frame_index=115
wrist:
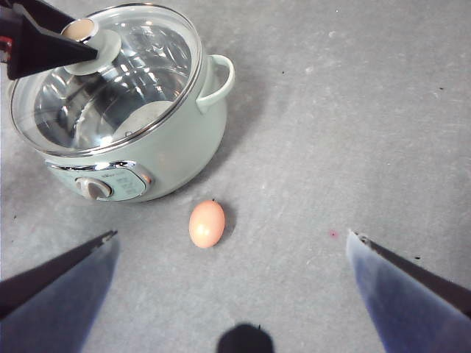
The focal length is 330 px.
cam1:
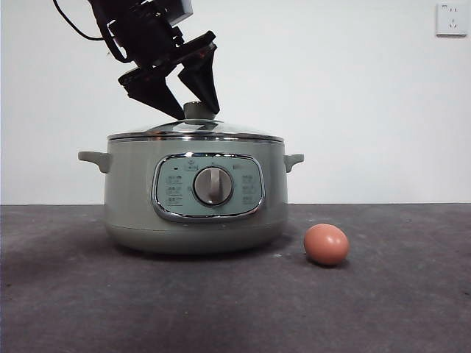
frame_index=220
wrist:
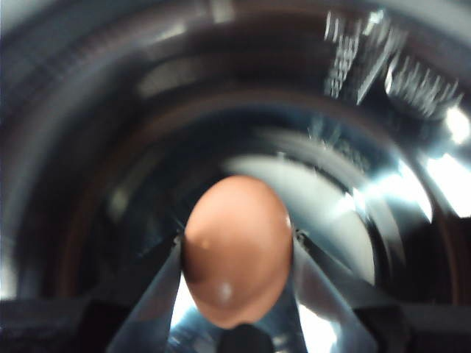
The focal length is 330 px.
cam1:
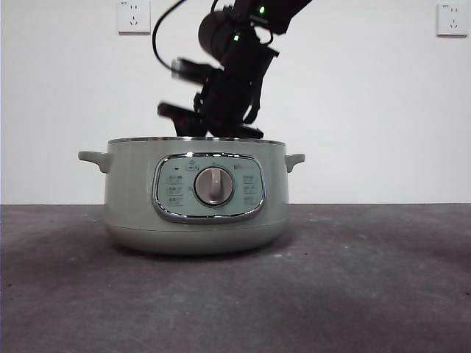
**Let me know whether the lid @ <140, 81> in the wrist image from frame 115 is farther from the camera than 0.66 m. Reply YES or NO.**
NO

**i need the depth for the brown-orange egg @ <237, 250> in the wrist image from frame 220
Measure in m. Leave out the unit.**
0.109

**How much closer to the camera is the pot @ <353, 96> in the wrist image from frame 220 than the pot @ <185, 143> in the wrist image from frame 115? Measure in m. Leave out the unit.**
0.230

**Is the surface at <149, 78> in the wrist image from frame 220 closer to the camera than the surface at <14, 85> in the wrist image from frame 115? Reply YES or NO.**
YES

